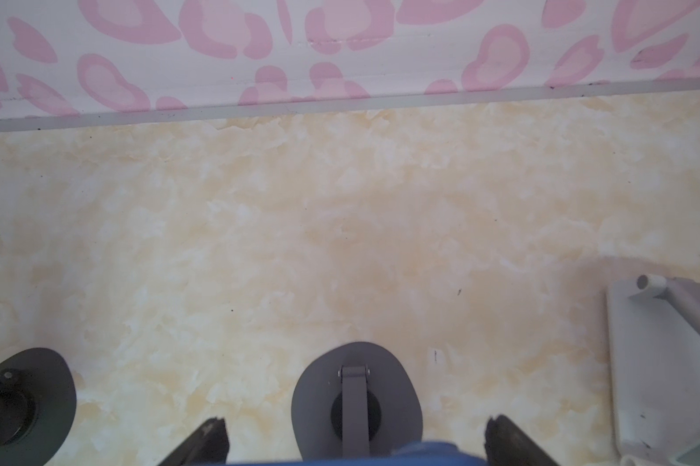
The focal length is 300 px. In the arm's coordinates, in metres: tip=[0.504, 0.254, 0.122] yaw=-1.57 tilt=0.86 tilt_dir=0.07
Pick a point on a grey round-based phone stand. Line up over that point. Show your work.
Grey round-based phone stand: at (355, 402)
Going straight down, the gripper lands at: (350, 434)
Offset right in the image ≈ -0.005 m
Offset up in the image ≈ 0.007 m
Image right, in the arm's axes = (cos(yaw), sin(yaw)) = (cos(-1.57), sin(-1.57)) = (0.001, -1.000)
Image up, in the arm's axes = (-sin(yaw), cos(yaw)) = (1.000, 0.001)
Move = offset right × image right + offset up × image up = -0.005 × (0.001, -1.000) + 0.007 × (1.000, 0.001) = (0.007, 0.005) m
New position = tip + move = (0.504, 0.254) + (0.007, 0.005) = (0.511, 0.259) m
Length of the move = √(0.007² + 0.005²) = 0.009 m
Lined up to begin with (within 0.02 m)? 0.009 < 0.02, so yes
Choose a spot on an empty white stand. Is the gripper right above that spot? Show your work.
Empty white stand: at (689, 366)
Going straight down, the gripper lands at: (350, 434)
Offset right in the image ≈ 0.201 m
Offset up in the image ≈ 0.025 m
Image right, in the arm's axes = (cos(yaw), sin(yaw)) = (cos(-1.57), sin(-1.57)) = (0.001, -1.000)
Image up, in the arm's axes = (-sin(yaw), cos(yaw)) = (1.000, 0.001)
Move = offset right × image right + offset up × image up = 0.201 × (0.001, -1.000) + 0.025 × (1.000, 0.001) = (0.025, -0.201) m
New position = tip + move = (0.504, 0.254) + (0.025, -0.201) = (0.529, 0.053) m
Length of the move = √(0.025² + (-0.201)²) = 0.203 m
Lined up (within 0.02 m)? 0.203 ≥ 0.02, so no
